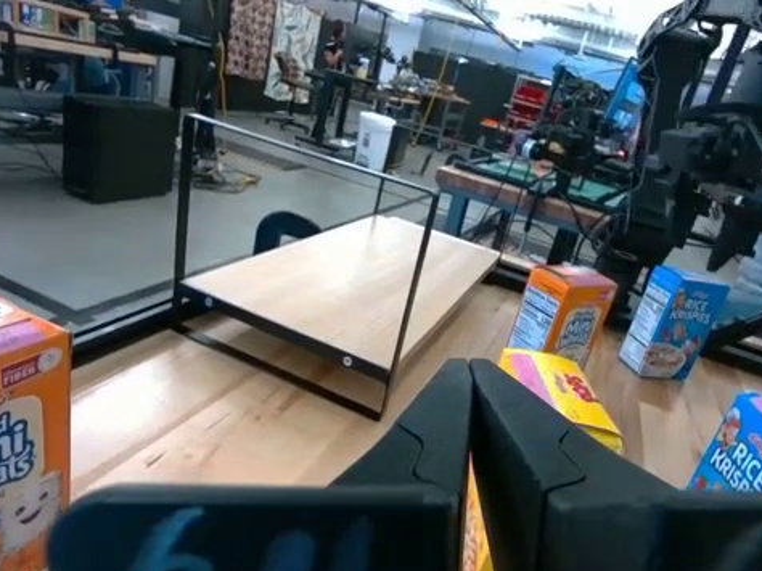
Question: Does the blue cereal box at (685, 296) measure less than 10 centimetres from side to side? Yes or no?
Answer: Yes

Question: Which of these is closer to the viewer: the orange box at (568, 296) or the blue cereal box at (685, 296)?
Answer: The orange box

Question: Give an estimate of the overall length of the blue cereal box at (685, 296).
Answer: About 12.5 centimetres

